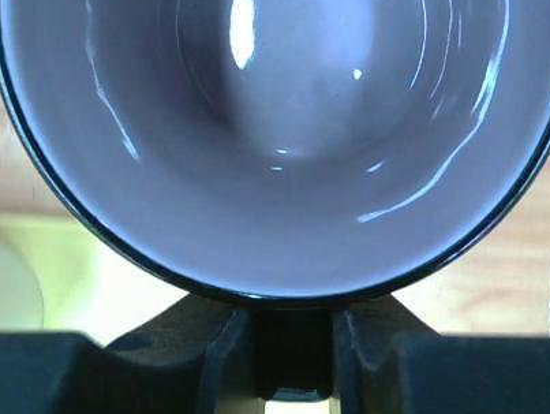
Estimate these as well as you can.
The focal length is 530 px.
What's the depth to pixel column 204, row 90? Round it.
Close to 12 centimetres.
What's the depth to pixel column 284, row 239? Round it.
Close to 10 centimetres.
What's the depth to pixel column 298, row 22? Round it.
Close to 12 centimetres.
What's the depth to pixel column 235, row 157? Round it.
Close to 12 centimetres.
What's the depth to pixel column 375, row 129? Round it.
Close to 11 centimetres.
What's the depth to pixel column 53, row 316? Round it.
Close to 27 centimetres.
